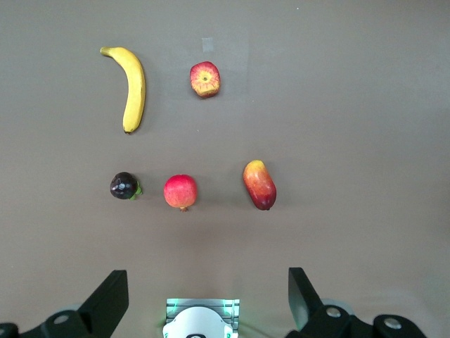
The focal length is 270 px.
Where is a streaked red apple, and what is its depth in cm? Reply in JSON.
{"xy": [205, 77], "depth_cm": 56.8}
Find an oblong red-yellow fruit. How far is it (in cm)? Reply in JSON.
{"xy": [258, 182], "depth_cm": 61.8}
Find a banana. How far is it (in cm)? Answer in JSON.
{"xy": [121, 54], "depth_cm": 58.4}
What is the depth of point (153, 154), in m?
0.66
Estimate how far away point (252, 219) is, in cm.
69.8
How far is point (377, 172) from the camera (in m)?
0.69
